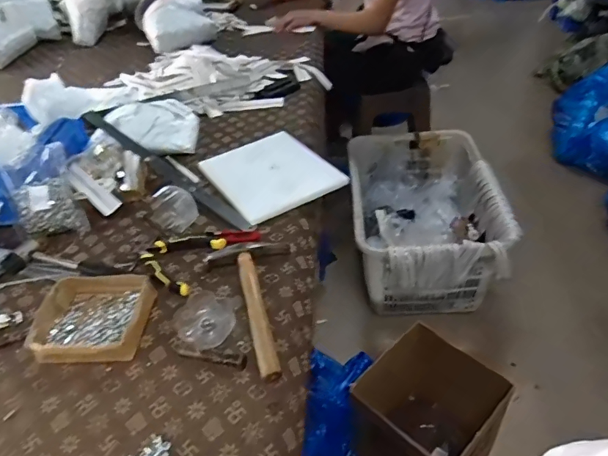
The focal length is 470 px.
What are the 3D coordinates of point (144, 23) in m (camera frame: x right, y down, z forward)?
(-0.483, -0.618, 1.429)

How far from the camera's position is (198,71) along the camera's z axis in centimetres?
114.0

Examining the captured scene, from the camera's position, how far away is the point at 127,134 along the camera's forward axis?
99.4 cm

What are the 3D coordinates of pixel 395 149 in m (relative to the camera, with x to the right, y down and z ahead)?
(0.337, -0.289, 1.734)

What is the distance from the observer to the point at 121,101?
1.136 meters

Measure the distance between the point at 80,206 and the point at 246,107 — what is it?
1.574 ft

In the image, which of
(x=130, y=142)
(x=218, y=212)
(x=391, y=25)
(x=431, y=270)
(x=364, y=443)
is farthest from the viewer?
(x=391, y=25)

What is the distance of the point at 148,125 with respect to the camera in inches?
39.60

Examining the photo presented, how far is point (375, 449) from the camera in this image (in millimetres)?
1076

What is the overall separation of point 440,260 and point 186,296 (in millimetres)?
833

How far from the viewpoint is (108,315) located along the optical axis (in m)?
0.666

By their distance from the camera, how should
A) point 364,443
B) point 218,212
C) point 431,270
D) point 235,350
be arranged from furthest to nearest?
point 431,270, point 364,443, point 218,212, point 235,350

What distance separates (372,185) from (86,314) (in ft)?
4.009

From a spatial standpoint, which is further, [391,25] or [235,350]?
[391,25]

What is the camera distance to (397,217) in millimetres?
1617

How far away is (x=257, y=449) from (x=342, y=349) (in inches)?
41.34

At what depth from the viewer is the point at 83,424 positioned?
0.551 m

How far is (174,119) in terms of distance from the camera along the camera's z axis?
1034 millimetres

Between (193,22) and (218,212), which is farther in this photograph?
(193,22)

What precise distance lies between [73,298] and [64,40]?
124.0 centimetres

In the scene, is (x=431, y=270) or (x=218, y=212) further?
(x=431, y=270)

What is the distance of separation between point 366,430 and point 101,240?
28.14 inches

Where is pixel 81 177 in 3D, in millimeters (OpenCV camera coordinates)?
(-413, -93, 876)
